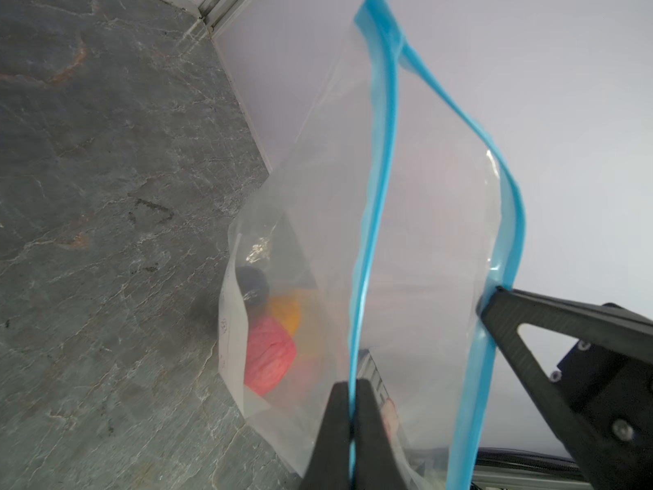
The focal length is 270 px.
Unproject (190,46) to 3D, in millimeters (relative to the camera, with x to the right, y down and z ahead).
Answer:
(-220, -303, 463)

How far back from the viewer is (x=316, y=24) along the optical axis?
1.551 ft

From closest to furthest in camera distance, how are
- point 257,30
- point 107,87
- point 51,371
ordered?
point 51,371
point 107,87
point 257,30

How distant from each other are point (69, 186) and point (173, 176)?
10.7 cm

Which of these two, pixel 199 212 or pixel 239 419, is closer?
pixel 239 419

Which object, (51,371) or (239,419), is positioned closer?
(51,371)

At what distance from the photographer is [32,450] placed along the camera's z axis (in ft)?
0.735

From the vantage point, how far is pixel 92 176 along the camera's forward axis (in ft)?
0.992

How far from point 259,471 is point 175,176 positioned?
369mm

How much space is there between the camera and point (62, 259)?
26.6cm

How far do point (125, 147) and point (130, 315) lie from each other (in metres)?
0.182

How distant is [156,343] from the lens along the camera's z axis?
306mm

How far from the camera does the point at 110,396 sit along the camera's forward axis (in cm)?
26.6

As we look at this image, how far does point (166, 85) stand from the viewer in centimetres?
40.5

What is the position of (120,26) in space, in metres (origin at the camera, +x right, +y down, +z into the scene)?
(-0.266, -0.265, 0.373)

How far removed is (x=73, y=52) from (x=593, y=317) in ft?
1.623

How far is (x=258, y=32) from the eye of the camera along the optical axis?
0.516 m

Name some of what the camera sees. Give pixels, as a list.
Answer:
- light-blue zipper (382, 170)
